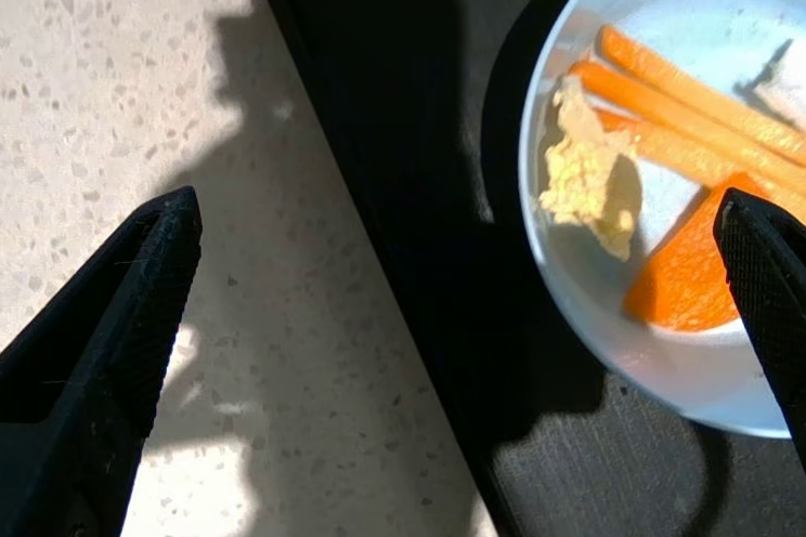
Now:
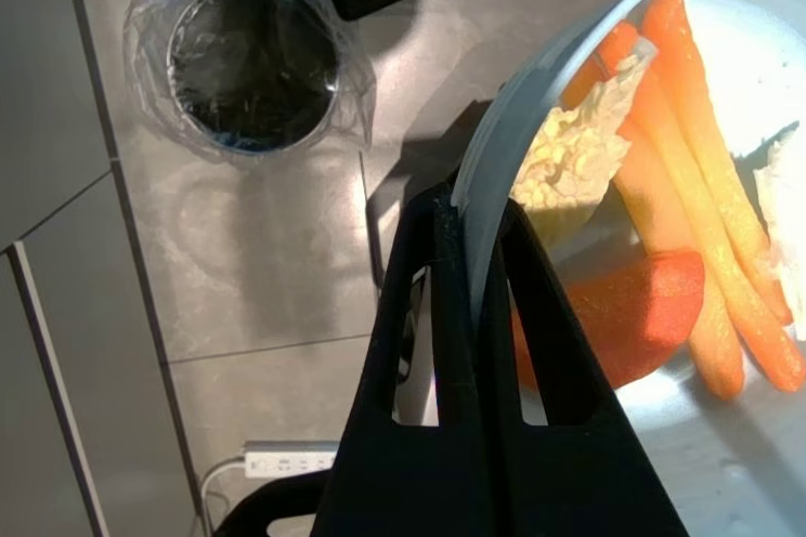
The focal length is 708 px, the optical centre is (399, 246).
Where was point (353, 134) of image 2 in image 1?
hidden
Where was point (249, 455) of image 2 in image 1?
out of view
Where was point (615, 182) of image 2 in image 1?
moved
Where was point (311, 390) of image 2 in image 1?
out of view
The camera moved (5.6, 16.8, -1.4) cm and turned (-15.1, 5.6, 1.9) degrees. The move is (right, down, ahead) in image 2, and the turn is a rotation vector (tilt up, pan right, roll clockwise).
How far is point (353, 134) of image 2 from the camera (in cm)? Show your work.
Match in image 1: hidden, so can't triangulate
Estimated depth: about 86.4 cm
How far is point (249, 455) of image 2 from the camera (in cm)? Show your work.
Match in image 1: out of view, so can't triangulate
Estimated depth: about 123.9 cm
